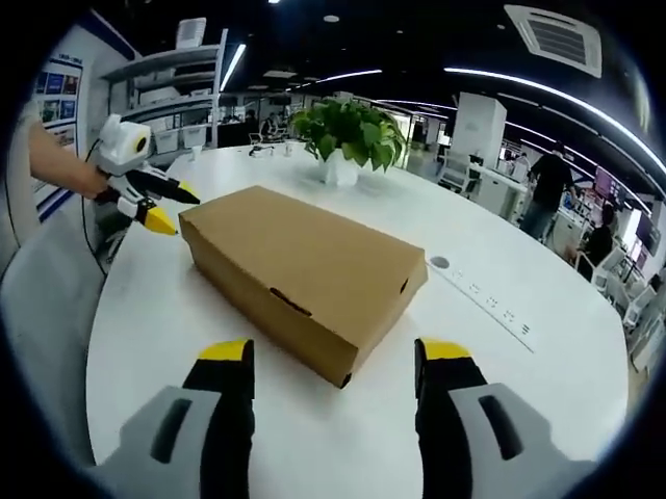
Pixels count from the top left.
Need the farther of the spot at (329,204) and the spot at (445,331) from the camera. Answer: The spot at (329,204)
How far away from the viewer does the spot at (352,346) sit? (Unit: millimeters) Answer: About 131mm
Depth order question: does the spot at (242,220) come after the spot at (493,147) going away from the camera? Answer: No
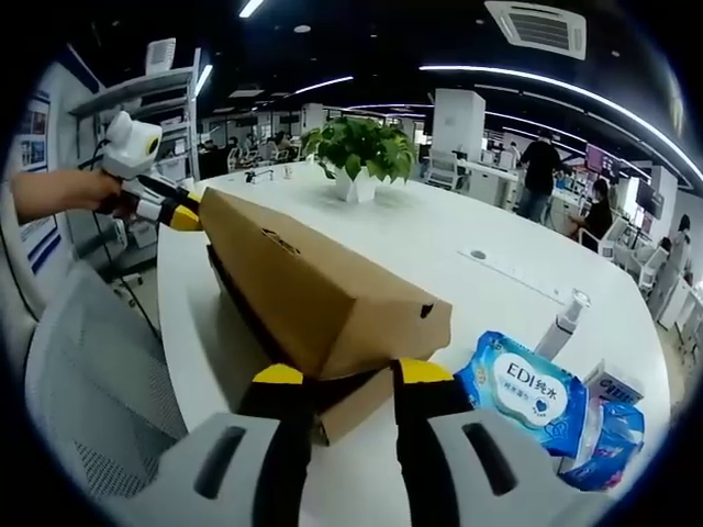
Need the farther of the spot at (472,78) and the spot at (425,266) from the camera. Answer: The spot at (472,78)
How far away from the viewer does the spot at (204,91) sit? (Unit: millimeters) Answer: About 3837mm
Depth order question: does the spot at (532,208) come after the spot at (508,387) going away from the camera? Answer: Yes
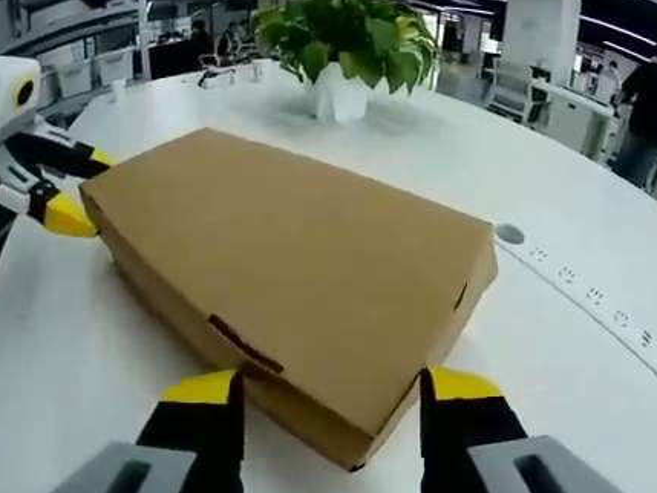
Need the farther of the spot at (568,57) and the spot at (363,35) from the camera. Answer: The spot at (568,57)
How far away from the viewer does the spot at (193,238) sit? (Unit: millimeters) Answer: About 164mm
